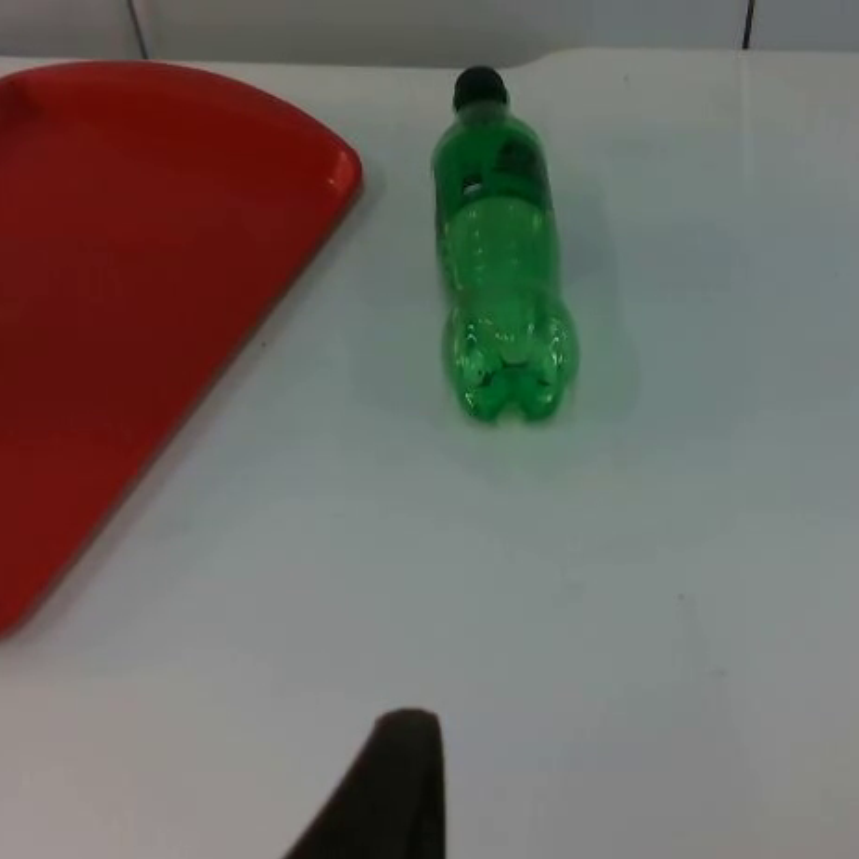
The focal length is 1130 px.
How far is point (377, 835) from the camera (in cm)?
8.7
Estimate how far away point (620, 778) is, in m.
0.400
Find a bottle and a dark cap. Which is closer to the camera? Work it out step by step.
Bottle: pixel (512, 353), depth ≈ 47.8 cm
Dark cap: pixel (479, 84), depth ≈ 62.1 cm
Depths: 47.8 < 62.1
Closer: bottle
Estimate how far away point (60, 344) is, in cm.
55.7
